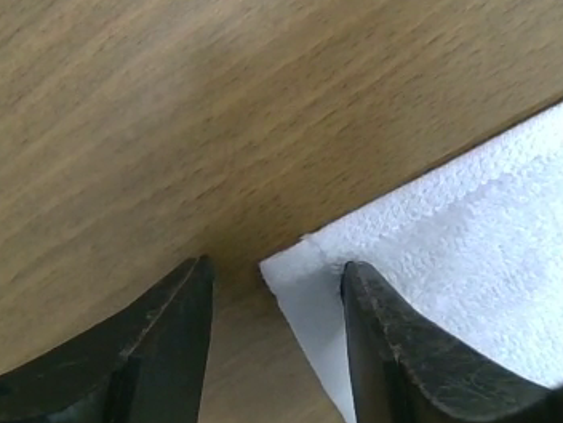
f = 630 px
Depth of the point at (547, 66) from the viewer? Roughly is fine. approx. 133 millimetres
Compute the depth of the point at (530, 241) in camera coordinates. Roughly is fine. approx. 145 millimetres
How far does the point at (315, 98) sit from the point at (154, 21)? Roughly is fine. approx. 39 millimetres
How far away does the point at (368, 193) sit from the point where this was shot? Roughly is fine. approx. 145 millimetres
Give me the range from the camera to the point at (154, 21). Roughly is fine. approx. 136 millimetres
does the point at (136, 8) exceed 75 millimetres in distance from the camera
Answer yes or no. yes
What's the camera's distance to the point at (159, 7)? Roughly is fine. approx. 135 millimetres
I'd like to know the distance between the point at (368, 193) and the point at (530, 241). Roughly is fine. approx. 40 millimetres
